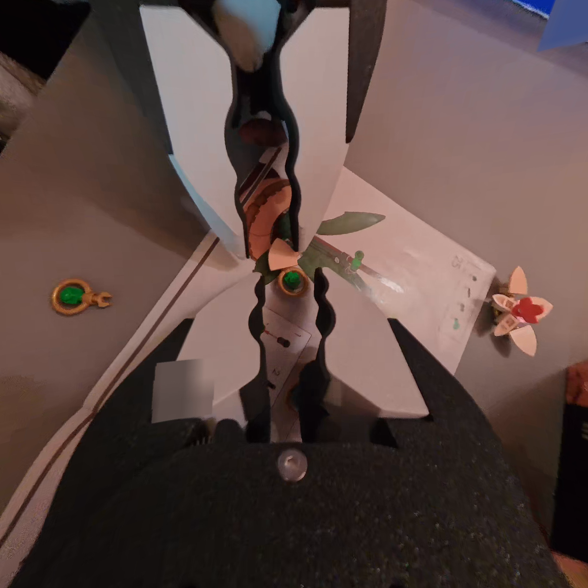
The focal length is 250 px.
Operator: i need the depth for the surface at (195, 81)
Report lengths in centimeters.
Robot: 8.7 centimeters
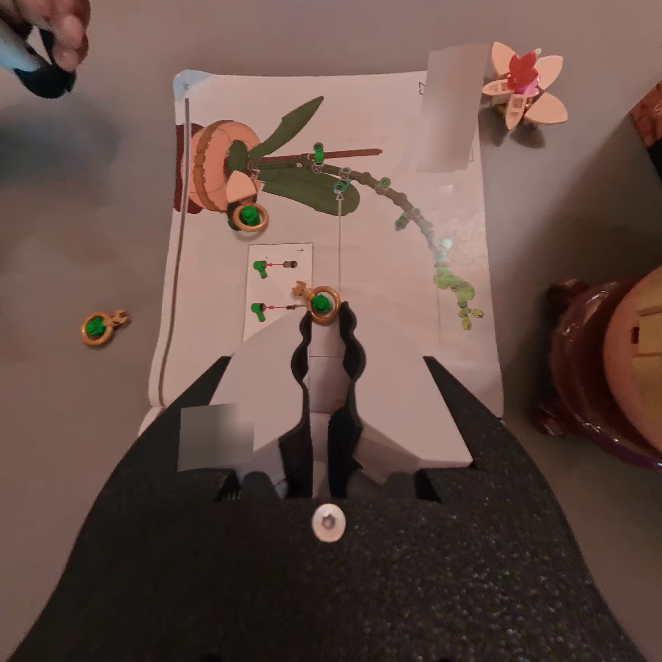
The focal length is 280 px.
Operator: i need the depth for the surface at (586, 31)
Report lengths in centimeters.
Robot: 15.8 centimeters
